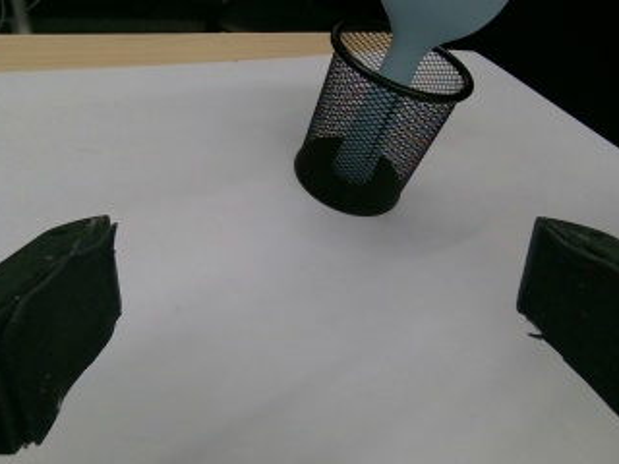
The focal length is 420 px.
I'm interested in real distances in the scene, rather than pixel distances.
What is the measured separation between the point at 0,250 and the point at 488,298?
11.19 inches

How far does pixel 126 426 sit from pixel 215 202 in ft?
0.462

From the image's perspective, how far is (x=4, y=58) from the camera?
0.336 meters

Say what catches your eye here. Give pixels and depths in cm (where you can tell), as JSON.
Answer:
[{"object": "mesh cup", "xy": [385, 120]}, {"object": "brush handle", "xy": [405, 58], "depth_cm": 25.2}]

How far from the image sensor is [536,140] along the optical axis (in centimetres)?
46.6

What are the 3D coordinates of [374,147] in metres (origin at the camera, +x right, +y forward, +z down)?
(0.039, 0.255, -0.051)

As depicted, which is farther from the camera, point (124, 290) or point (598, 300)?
point (124, 290)

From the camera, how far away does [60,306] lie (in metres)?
0.069

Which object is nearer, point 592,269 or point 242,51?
point 592,269

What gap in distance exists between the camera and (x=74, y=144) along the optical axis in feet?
0.872

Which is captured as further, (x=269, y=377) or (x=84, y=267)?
(x=269, y=377)

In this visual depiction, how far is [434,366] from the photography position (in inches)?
9.13

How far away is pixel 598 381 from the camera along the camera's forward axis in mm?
72

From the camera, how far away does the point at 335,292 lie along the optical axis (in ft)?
0.806

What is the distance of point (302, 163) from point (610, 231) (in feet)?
0.947

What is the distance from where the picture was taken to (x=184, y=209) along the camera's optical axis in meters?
0.255

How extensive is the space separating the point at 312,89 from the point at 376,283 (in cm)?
22.1

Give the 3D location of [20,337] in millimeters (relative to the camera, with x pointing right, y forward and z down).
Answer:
(-43, 60, 16)
